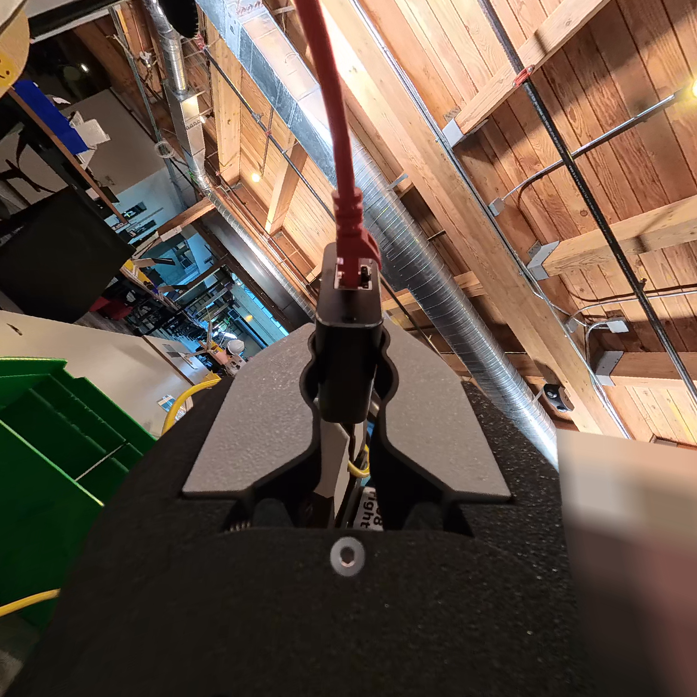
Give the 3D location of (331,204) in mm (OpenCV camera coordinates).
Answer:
(-243, -2122, 4364)

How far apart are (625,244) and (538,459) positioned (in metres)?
2.635

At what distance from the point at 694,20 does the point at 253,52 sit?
101.86 inches

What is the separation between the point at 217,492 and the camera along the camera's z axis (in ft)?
0.206

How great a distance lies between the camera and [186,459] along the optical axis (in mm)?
69

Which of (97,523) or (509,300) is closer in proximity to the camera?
(97,523)

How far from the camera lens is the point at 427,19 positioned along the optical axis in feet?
6.710

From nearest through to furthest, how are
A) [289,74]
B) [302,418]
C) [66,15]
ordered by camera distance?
[302,418]
[66,15]
[289,74]

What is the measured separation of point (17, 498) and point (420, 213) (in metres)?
3.630

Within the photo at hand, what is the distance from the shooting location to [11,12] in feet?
0.751

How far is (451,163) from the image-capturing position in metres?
2.271

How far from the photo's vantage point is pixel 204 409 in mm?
82

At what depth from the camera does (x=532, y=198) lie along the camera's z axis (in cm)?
239.3

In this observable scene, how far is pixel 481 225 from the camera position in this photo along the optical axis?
238.0 cm

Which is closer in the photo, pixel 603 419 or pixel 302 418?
pixel 302 418

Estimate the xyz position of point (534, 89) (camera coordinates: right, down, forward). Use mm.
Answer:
(983, -1376, 1565)

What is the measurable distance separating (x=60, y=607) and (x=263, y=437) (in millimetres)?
40
